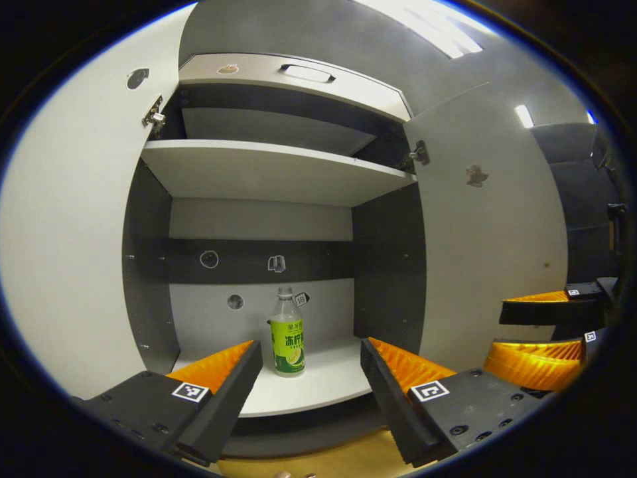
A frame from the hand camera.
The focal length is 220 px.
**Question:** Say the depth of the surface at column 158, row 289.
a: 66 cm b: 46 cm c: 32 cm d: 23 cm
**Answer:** c

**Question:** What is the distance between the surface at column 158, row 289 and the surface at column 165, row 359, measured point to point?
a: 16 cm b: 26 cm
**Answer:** a

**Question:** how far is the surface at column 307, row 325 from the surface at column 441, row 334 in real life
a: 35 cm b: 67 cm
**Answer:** a

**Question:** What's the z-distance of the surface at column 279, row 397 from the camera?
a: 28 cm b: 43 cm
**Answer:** a

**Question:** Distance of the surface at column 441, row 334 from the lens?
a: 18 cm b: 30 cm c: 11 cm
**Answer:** b

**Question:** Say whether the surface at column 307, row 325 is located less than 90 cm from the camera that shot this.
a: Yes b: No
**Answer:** a

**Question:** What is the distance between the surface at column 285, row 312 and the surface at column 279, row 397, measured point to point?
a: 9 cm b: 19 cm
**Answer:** b

